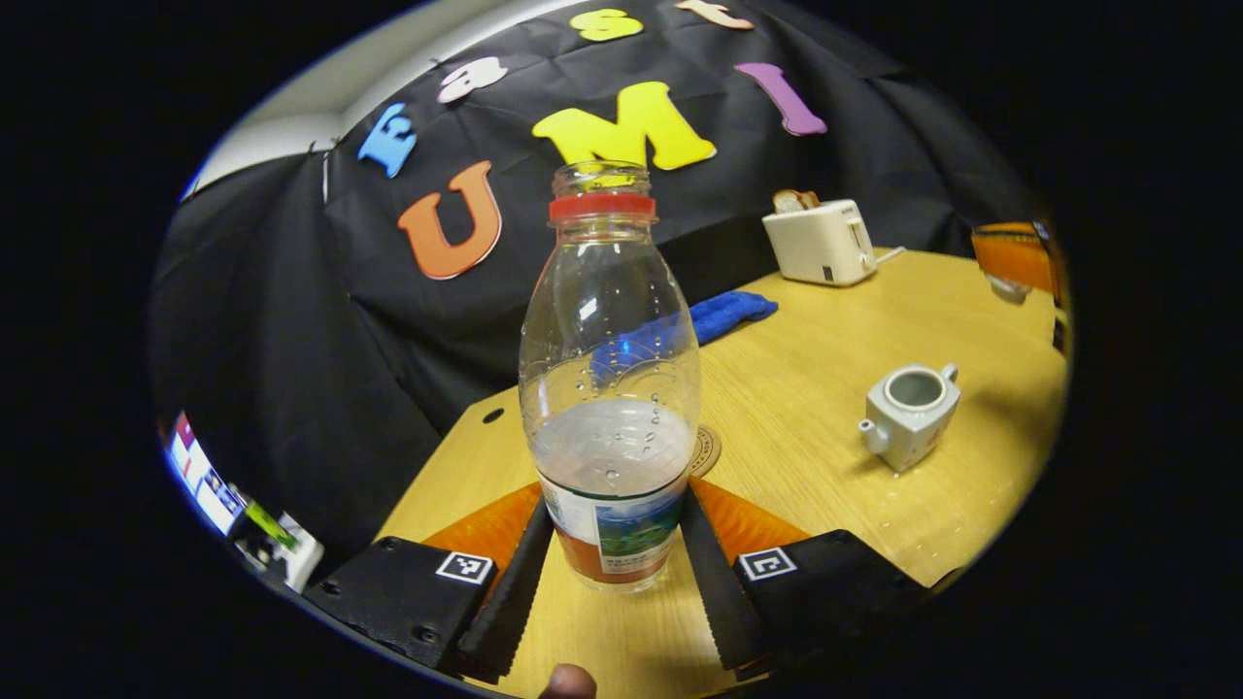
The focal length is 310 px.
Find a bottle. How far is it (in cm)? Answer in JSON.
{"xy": [610, 346], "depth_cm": 8.4}
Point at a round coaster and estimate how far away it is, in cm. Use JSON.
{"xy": [705, 457], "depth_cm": 23.9}
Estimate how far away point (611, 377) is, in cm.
8.6
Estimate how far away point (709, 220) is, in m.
0.566
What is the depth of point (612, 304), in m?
0.085
